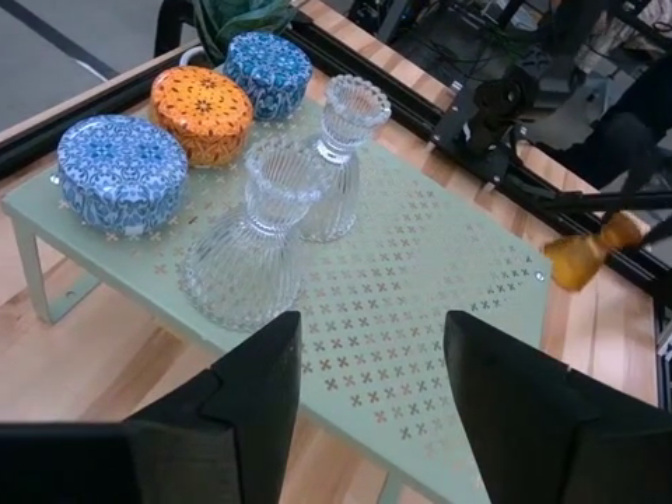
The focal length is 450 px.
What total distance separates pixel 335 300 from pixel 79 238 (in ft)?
0.502

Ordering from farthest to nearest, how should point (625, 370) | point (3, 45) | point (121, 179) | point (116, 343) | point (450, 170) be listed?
point (3, 45) → point (450, 170) → point (625, 370) → point (116, 343) → point (121, 179)

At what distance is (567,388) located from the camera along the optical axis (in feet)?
0.220

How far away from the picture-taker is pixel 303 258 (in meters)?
0.301

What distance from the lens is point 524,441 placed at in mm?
70

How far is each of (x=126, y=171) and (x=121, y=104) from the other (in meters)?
0.325

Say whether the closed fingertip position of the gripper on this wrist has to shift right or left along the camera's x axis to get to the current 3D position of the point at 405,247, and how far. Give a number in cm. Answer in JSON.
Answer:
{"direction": "right", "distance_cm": 4.4}

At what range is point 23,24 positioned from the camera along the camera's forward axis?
172.7 cm

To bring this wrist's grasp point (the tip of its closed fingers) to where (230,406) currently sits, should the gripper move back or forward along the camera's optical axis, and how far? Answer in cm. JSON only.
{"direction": "back", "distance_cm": 4.7}

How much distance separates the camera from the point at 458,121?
69.6 centimetres

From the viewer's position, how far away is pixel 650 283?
2.289 ft

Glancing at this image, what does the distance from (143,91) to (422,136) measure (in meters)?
0.400

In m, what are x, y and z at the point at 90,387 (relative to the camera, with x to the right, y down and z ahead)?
(-0.188, 0.103, 0.342)

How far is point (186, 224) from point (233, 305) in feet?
0.211

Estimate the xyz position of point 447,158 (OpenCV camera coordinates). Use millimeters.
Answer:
(171, -143, 699)

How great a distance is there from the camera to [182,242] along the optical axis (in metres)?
0.266

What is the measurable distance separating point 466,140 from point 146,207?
1.830 ft

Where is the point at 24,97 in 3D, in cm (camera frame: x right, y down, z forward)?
(-106.1, -52.7, 153.0)

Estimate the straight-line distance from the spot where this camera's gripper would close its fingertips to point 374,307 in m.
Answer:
0.198

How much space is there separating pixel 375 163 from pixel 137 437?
14.96 inches

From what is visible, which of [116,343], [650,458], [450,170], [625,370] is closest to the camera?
[650,458]

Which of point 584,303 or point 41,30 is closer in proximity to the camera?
point 584,303

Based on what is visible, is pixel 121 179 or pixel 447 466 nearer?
pixel 121 179

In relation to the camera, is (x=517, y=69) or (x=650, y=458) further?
(x=517, y=69)

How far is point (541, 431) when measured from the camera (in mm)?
65

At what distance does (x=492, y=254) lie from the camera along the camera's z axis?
388 mm

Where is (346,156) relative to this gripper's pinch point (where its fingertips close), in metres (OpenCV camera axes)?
(-0.004, -0.076, 0.154)
